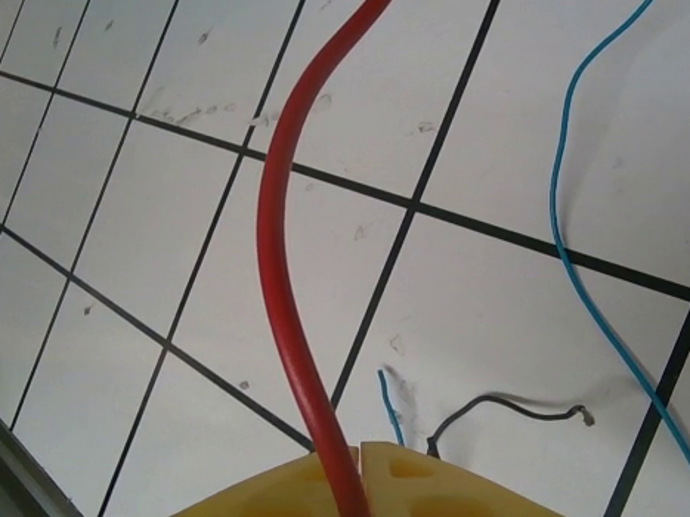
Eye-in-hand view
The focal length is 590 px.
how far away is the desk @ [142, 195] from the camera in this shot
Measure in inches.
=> 12.4 inches, roughly.
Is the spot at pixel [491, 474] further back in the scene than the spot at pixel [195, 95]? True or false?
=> False.
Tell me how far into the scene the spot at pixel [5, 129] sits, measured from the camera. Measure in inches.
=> The spot at pixel [5, 129] sits about 16.7 inches away.
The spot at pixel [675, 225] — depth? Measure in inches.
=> Roughly 6.7 inches from the viewpoint.
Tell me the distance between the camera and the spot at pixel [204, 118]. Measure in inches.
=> Estimated at 11.8 inches.
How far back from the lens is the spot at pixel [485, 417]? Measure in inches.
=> 7.4 inches.
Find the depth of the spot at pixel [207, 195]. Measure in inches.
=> I'd estimate 11.3 inches.
